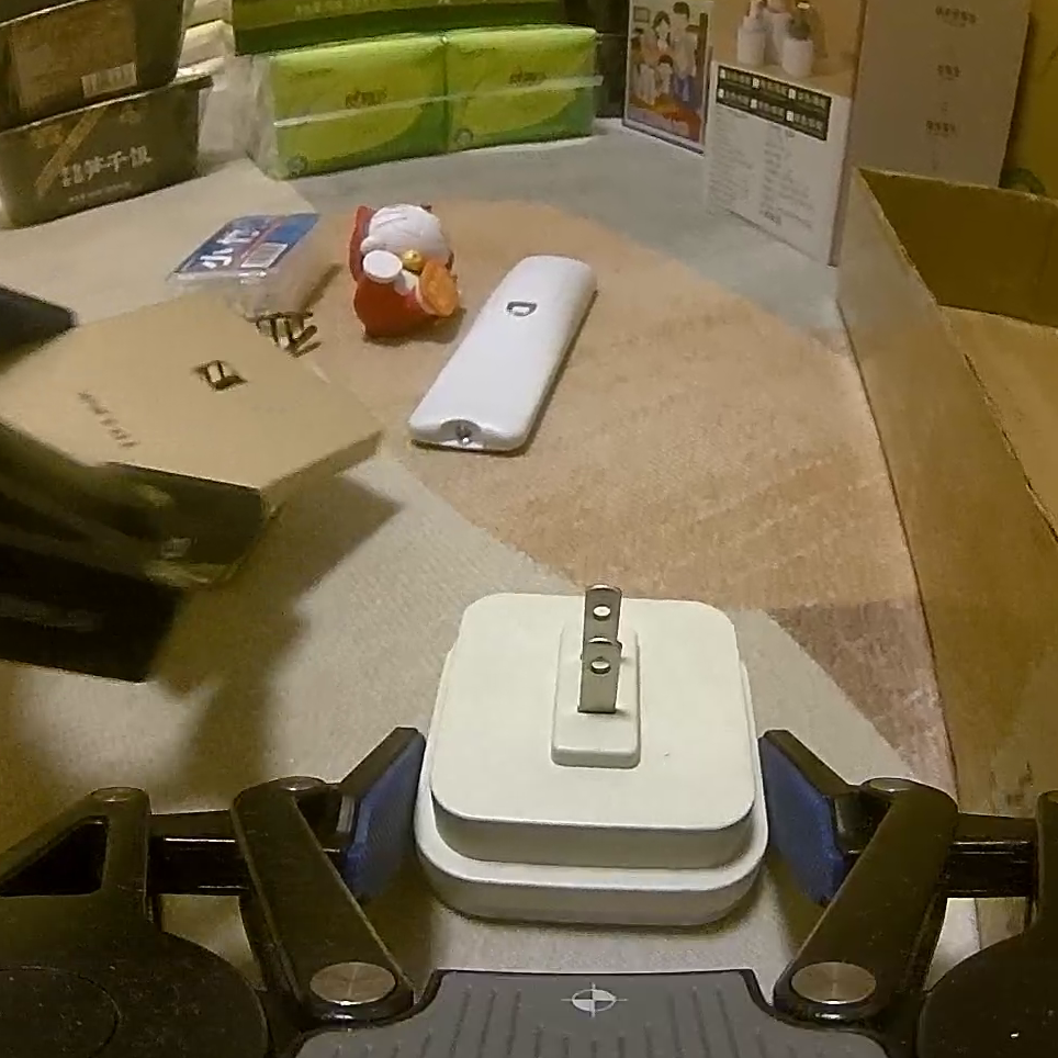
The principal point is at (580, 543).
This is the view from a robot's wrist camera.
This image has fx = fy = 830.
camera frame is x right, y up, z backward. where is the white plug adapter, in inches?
[0.0, -1.3, -4.6]
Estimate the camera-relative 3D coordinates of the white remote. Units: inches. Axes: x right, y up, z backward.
[-1.3, 2.0, -10.2]
